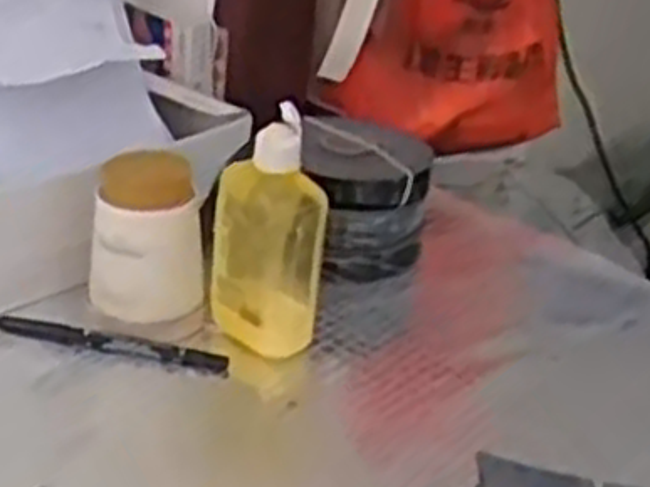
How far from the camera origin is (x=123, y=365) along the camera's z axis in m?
0.710

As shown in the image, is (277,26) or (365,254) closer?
(365,254)

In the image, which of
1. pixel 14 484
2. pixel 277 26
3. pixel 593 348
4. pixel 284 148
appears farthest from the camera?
pixel 277 26

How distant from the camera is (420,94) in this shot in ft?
3.084

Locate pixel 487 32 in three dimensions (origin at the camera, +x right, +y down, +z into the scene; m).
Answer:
(0.125, -0.161, 0.930)

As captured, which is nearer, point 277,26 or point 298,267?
point 298,267

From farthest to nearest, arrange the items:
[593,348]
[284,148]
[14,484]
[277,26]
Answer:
1. [277,26]
2. [593,348]
3. [284,148]
4. [14,484]

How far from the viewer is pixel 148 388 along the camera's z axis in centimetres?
70.0

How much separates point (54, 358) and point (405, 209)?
0.895ft

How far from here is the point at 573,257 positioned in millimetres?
864

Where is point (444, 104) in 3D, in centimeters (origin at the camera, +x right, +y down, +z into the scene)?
(9.2, -10.7, 93.2)

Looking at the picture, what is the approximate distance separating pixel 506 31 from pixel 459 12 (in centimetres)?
4.5

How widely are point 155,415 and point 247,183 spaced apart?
0.476 ft

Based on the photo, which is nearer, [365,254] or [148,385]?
[148,385]

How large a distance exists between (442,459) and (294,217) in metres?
0.163

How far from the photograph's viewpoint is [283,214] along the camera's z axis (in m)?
0.696

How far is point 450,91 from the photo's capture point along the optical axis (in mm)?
931

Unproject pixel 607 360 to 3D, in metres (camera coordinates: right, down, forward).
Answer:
(0.185, 0.077, 0.794)

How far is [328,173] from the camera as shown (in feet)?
2.795

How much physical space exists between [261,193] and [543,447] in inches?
8.41

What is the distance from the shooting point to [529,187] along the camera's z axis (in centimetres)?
110.9

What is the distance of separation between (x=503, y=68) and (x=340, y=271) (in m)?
0.248

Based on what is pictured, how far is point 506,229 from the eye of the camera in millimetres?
876
